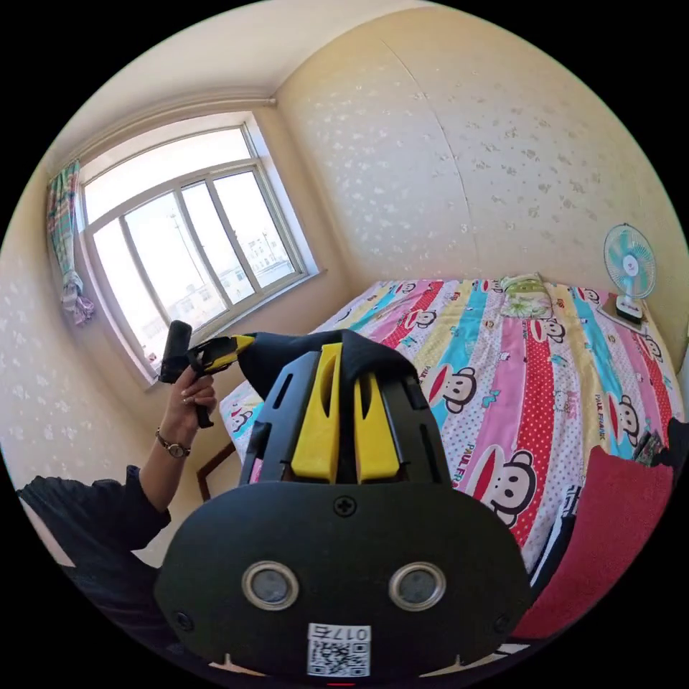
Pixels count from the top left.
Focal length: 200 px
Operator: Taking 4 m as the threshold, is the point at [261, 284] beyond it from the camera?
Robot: no
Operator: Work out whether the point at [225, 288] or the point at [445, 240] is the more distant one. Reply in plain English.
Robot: Farther: the point at [225, 288]
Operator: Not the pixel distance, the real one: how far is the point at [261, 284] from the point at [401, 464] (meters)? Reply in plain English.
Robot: Approximately 2.03 m.
